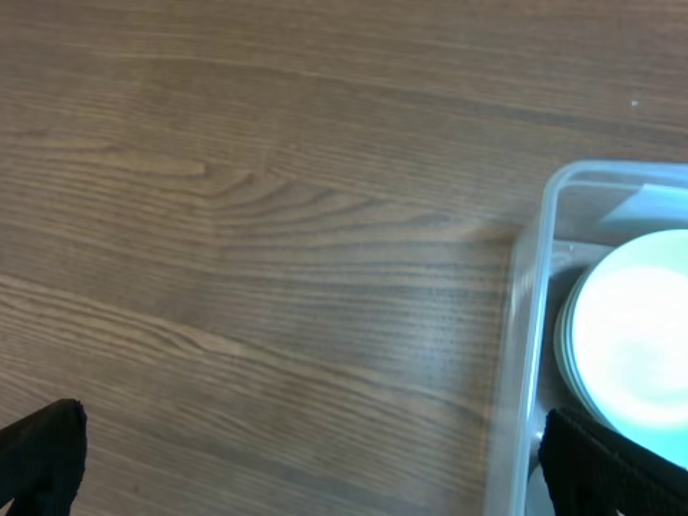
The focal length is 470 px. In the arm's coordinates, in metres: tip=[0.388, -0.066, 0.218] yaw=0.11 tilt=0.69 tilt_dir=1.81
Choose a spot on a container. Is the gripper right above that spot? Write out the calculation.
Container: pixel (614, 201)
Spot straight below the gripper: (352, 386)
Error right in the picture ≈ 0.143 m
Error up in the picture ≈ 0.099 m
Picture right, in the arm's axes = (cos(yaw), sin(yaw)) = (cos(0.11), sin(0.11)) = (0.994, 0.110)
Picture up, in the arm's axes = (-sin(yaw), cos(yaw)) = (-0.110, 0.994)
Move = error right * picture right + error up * picture up = 0.143 * (0.994, 0.110) + 0.099 * (-0.110, 0.994) = (0.131, 0.114) m
New position = tip + move = (0.388, -0.066) + (0.131, 0.114) = (0.519, 0.048) m
Length of the move = sqrt(0.131^2 + 0.114^2) = 0.174 m
Lined up (within 0.02 m)? 0.174 >= 0.02, so no
